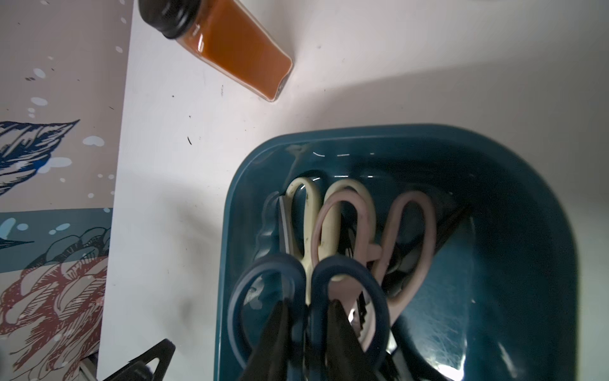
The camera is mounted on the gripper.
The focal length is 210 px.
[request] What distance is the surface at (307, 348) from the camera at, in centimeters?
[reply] 7.9
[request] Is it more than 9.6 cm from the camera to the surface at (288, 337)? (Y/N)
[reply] N
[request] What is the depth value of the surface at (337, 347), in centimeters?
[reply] 5.9
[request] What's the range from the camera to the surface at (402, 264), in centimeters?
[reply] 13.4
